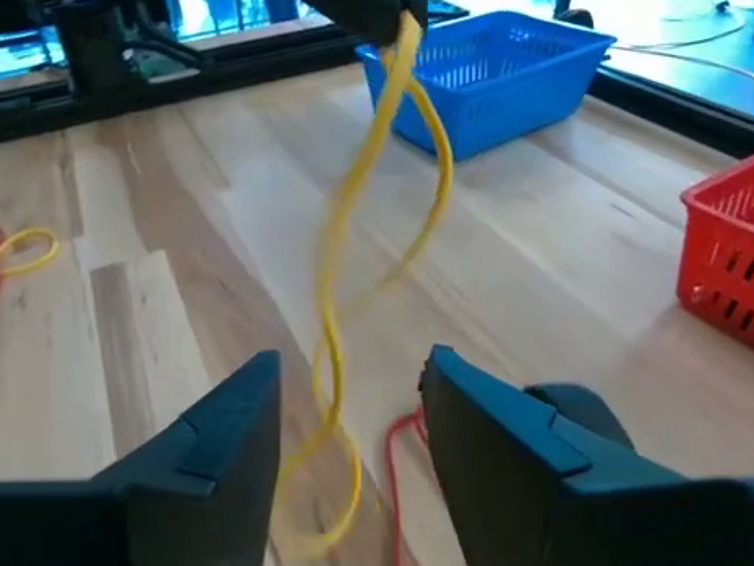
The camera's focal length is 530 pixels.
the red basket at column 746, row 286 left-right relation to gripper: Right.
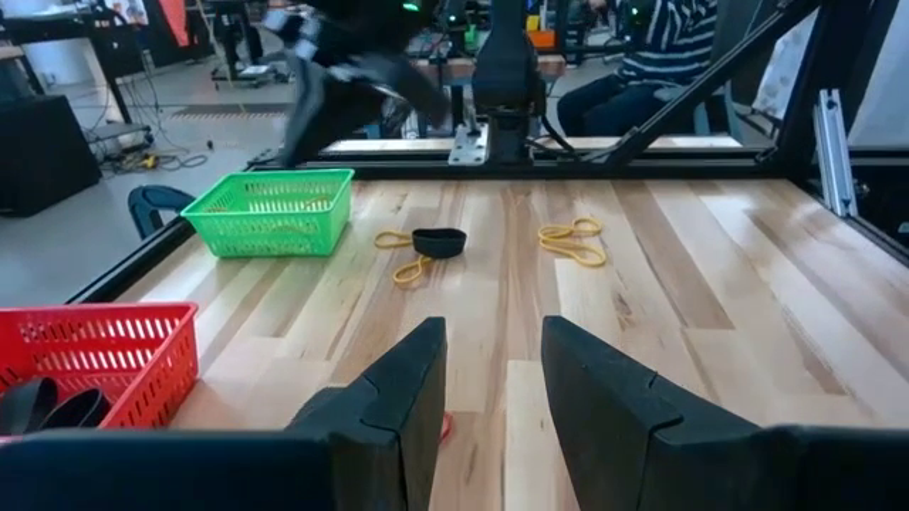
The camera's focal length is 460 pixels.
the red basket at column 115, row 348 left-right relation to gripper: Left.
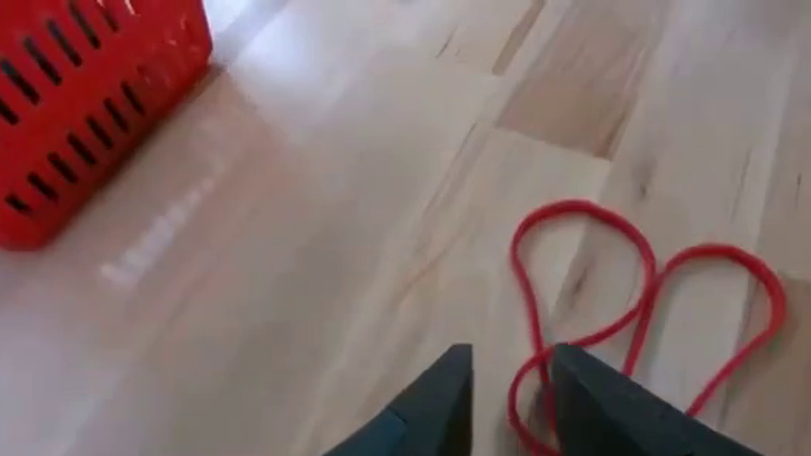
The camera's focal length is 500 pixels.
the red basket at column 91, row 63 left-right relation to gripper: Left.
